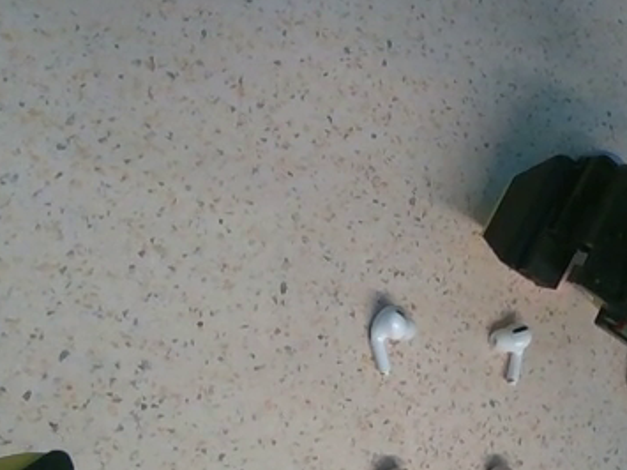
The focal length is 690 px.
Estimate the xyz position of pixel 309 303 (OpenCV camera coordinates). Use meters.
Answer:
(-0.001, 0.032, 0.325)

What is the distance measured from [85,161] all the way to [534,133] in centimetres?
25.1

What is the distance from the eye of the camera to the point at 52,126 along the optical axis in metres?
0.29

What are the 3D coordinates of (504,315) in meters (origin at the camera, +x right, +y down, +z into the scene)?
(0.107, 0.045, 0.375)

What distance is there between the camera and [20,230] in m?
0.28

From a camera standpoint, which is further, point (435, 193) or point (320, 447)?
point (435, 193)

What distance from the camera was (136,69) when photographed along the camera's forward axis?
304 mm

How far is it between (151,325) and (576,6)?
0.33m

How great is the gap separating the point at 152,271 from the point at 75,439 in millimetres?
71

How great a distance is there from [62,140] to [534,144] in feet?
0.84

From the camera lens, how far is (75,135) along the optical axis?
0.29 m

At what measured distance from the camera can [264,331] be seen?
1.032ft

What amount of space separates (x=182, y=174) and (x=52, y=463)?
220mm

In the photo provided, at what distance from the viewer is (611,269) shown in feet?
0.94

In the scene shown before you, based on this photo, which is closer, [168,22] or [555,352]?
[168,22]

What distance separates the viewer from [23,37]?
28.6 centimetres

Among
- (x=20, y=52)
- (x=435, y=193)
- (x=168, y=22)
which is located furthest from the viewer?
(x=435, y=193)

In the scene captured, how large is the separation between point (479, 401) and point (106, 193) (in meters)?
0.21

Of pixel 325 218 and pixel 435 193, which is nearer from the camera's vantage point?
pixel 325 218

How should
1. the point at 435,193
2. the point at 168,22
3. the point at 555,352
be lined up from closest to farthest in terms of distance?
the point at 168,22
the point at 435,193
the point at 555,352

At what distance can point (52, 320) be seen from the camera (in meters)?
0.28

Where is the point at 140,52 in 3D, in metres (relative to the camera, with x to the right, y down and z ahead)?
(-0.073, -0.078, 0.305)

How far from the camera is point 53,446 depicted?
0.27 meters
